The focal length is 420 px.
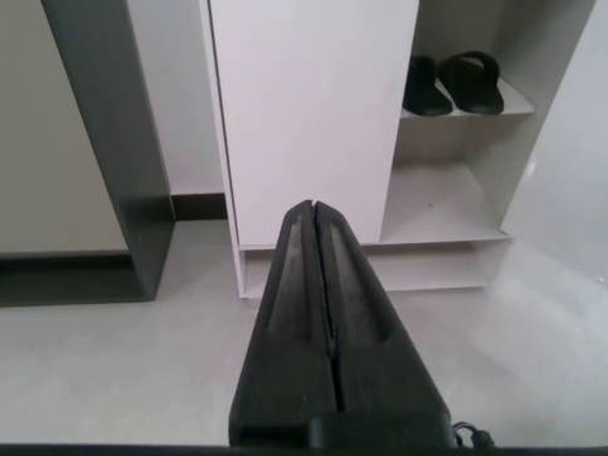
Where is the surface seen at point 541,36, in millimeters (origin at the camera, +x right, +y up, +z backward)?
(356, 288, -640)

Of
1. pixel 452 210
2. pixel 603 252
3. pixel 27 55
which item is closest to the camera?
pixel 27 55

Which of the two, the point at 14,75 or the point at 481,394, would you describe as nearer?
the point at 14,75

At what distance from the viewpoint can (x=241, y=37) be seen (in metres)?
0.50

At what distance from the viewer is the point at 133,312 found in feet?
2.54

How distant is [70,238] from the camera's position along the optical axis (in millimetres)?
674

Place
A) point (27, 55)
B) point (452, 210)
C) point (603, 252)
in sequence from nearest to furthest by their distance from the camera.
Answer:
point (27, 55)
point (603, 252)
point (452, 210)

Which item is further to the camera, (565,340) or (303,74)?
(565,340)

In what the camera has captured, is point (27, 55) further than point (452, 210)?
No

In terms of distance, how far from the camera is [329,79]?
0.54m

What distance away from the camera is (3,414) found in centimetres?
62.2

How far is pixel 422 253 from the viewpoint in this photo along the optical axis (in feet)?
2.79

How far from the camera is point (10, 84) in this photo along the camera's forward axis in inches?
20.24

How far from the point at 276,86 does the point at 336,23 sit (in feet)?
0.34

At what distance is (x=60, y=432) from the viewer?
604 millimetres

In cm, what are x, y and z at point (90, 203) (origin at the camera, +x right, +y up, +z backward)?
(-33.9, 3.9, -63.5)

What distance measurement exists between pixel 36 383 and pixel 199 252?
1.259 ft

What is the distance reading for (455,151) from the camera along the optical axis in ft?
3.02

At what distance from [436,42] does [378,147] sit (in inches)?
13.03

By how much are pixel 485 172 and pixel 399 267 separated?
247 millimetres

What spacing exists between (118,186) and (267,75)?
1.011ft

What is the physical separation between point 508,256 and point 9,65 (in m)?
0.83

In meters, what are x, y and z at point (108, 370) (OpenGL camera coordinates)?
(-0.335, -0.244, -0.683)
